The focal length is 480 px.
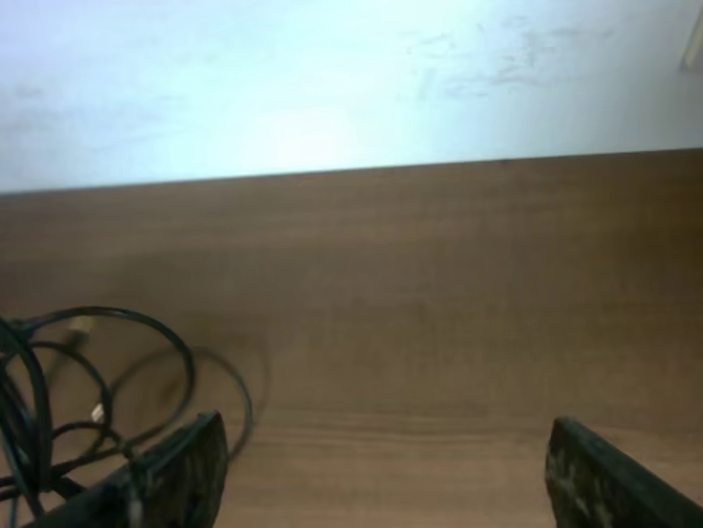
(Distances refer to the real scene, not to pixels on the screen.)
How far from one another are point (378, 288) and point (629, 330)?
0.295 metres

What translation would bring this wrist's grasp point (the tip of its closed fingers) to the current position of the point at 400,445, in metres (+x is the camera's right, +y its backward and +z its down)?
(0.043, -0.385, 0.149)

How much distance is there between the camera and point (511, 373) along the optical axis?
50.4cm

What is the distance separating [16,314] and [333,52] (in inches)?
21.54

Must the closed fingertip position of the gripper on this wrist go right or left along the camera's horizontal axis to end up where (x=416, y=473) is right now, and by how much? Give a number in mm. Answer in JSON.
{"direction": "right", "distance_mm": 57}

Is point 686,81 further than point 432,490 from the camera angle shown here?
Yes

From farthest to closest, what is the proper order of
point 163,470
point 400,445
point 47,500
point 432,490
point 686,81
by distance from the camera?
1. point 686,81
2. point 47,500
3. point 400,445
4. point 432,490
5. point 163,470

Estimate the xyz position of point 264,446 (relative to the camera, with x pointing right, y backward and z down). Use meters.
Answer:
(-0.089, -0.503, 0.190)

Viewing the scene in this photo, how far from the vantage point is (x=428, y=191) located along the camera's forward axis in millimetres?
692

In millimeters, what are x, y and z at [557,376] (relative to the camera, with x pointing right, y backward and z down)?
(221, -493, 120)

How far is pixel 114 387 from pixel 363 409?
0.979ft

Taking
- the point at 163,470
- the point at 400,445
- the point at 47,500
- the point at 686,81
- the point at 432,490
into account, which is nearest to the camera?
the point at 163,470

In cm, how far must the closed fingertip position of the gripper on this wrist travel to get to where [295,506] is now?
42.3

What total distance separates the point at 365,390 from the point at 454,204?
0.297m

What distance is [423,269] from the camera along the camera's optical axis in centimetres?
60.8

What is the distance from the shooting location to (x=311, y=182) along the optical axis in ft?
2.436

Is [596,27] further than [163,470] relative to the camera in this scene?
Yes

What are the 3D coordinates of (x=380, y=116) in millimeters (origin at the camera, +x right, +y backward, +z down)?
(41, -666, -207)

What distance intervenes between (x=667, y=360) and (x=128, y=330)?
63.8cm

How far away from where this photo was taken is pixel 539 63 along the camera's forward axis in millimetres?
582

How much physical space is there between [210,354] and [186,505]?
1.734 ft

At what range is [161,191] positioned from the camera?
2.579 ft

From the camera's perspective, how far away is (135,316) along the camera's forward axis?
2.082ft

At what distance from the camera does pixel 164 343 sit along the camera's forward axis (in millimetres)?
605

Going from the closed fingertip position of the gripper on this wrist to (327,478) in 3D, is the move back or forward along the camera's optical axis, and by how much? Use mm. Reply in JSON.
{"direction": "forward", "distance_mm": 378}

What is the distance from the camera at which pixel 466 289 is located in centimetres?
57.8
